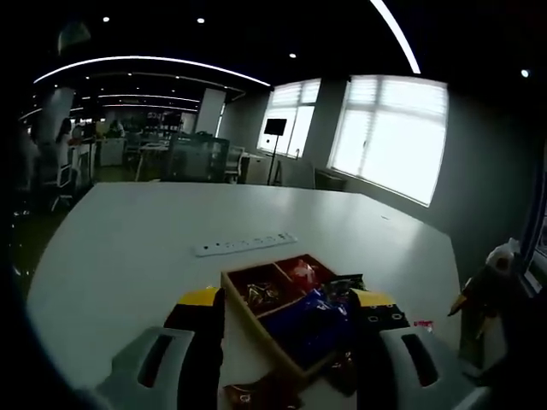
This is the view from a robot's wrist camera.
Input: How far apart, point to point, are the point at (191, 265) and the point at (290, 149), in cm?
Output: Estimated: 349.9 cm.
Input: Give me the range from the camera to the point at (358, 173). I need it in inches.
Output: Around 97.6 in.
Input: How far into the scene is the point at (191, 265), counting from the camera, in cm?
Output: It's about 31.1 cm away.
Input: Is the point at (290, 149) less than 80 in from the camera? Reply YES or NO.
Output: NO
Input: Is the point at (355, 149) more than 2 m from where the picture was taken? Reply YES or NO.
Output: YES
